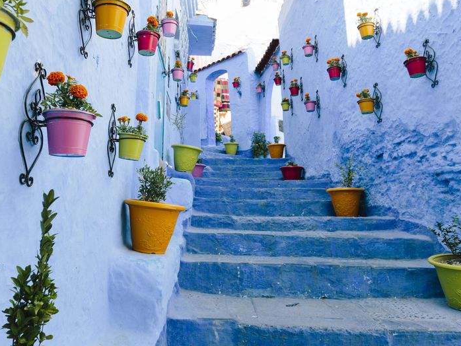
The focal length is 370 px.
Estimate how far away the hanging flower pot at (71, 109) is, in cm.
148.1
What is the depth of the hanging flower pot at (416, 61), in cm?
371.1
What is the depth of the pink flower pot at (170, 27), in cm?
442.2
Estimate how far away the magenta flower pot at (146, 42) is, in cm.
318.9
